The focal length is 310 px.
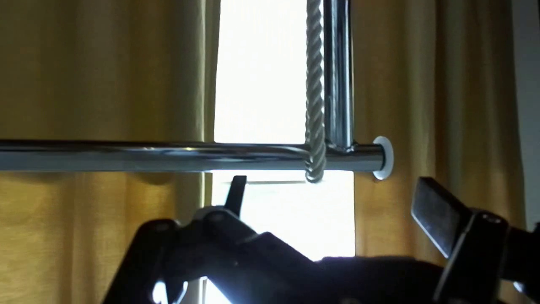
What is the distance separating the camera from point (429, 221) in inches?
5.69

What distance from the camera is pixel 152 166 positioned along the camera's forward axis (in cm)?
24.5

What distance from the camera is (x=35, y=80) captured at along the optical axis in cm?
82.7

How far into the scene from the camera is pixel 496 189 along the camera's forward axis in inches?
38.21

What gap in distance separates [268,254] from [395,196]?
3.072ft

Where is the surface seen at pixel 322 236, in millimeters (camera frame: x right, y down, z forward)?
(160, 261, 977)

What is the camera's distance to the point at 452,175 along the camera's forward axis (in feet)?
3.020

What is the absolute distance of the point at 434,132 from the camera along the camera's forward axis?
92.3cm

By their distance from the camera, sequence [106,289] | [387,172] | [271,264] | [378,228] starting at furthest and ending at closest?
[378,228]
[106,289]
[387,172]
[271,264]

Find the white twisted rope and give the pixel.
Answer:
[314, 84]

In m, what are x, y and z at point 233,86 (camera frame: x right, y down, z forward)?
(-0.118, -0.204, 0.945)

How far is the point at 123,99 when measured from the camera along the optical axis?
81.1 cm

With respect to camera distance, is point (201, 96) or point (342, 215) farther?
point (342, 215)

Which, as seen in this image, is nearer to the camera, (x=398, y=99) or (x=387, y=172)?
(x=387, y=172)

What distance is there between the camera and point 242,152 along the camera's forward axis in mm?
254

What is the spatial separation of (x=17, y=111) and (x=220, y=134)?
1.704ft

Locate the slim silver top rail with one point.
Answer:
(168, 156)

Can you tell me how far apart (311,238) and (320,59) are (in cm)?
82.8

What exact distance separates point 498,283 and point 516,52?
1257 millimetres
